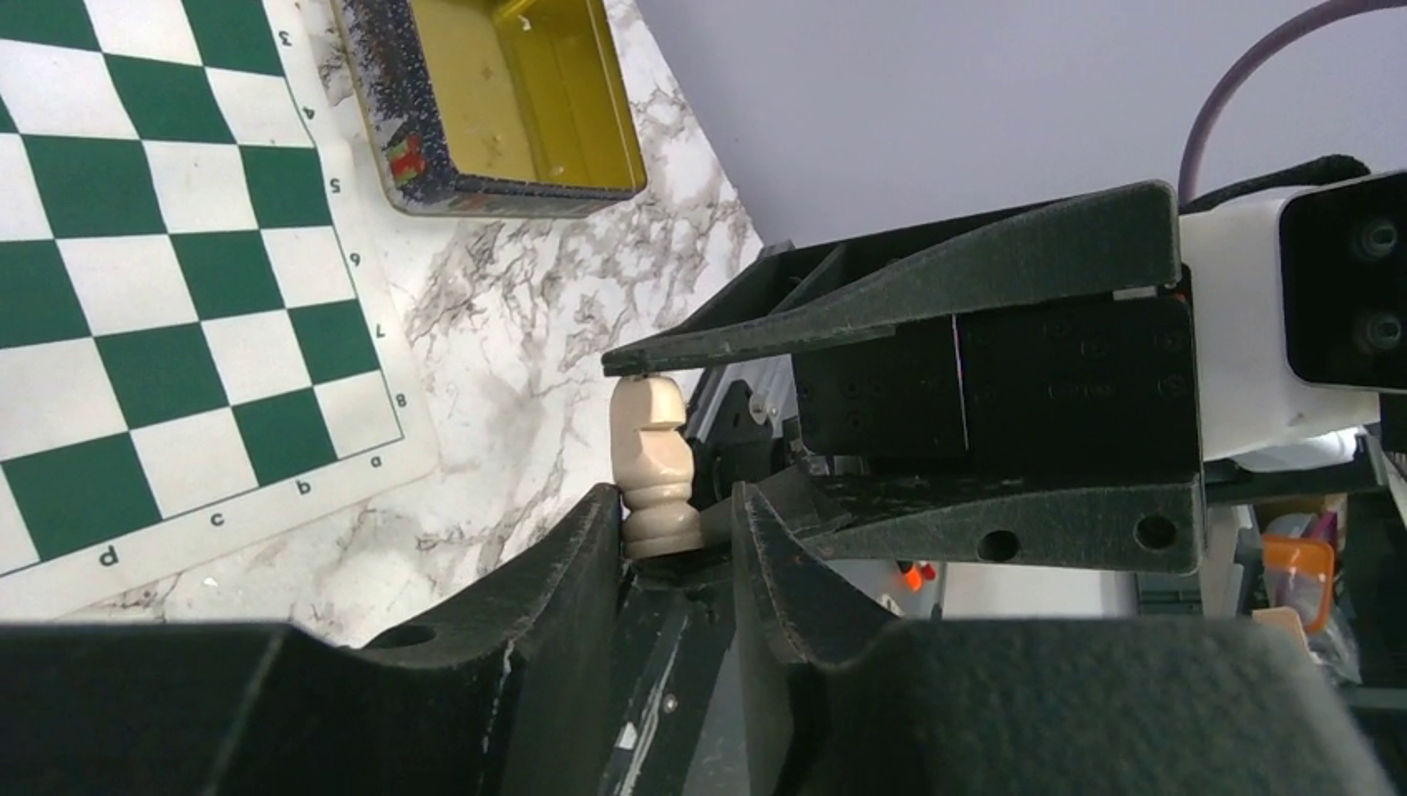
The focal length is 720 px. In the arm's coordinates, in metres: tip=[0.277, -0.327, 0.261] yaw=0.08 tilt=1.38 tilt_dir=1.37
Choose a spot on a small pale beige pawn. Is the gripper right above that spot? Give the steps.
Small pale beige pawn: at (652, 456)
Where the gripper would land: (177, 580)
Gap right in the picture ≈ -0.010 m (measured in the arm's xy plane; from this camera angle, the point appears right of the landing spot)
Gap up in the picture ≈ 0.006 m
Picture right, in the arm's axes = (cos(yaw), sin(yaw)) = (cos(0.08), sin(0.08)) = (0.997, 0.080)
Picture up, in the arm's axes = (-sin(yaw), cos(yaw)) = (-0.080, 0.997)
Move = gap right × picture right + gap up × picture up = -0.010 × (0.997, 0.080) + 0.006 × (-0.080, 0.997) = (-0.010, 0.005) m
Target = tip + move = (0.277, -0.327) + (-0.010, 0.005) = (0.267, -0.322) m
Distance to move = √((-0.010)² + 0.005²) = 0.011 m
Lined up (within 0.02 m)? 0.011 < 0.02, so yes
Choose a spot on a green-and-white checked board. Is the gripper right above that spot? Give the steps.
Green-and-white checked board: at (213, 398)
Where the gripper would land: (177, 580)
Gap right in the picture ≈ -0.005 m (measured in the arm's xy plane; from this camera angle, the point appears right of the landing spot)
Gap up in the picture ≈ 0.074 m
Picture right, in the arm's axes = (cos(yaw), sin(yaw)) = (cos(0.08), sin(0.08)) = (0.997, 0.080)
Picture up, in the arm's axes = (-sin(yaw), cos(yaw)) = (-0.080, 0.997)
Move = gap right × picture right + gap up × picture up = -0.005 × (0.997, 0.080) + 0.074 × (-0.080, 0.997) = (-0.011, 0.073) m
Target = tip + move = (0.277, -0.327) + (-0.011, 0.073) = (0.266, -0.254) m
Distance to move = √((-0.011)² + 0.073²) = 0.074 m
Lined up (within 0.02 m)? 0.074 ≥ 0.02, so no
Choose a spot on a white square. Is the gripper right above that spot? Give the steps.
White square: at (55, 82)
Where the gripper would land: (177, 580)
Gap right in the picture ≈ -0.083 m
Gap up in the picture ≈ 0.175 m
Picture right, in the arm's axes = (cos(yaw), sin(yaw)) = (cos(0.08), sin(0.08)) = (0.997, 0.080)
Picture up, in the arm's axes = (-sin(yaw), cos(yaw)) = (-0.080, 0.997)
Move = gap right × picture right + gap up × picture up = -0.083 × (0.997, 0.080) + 0.175 × (-0.080, 0.997) = (-0.097, 0.168) m
Target = tip + move = (0.277, -0.327) + (-0.097, 0.168) = (0.180, -0.159) m
Distance to move = √((-0.097)² + 0.168²) = 0.194 m
Lined up (within 0.02 m)? 0.194 ≥ 0.02, so no
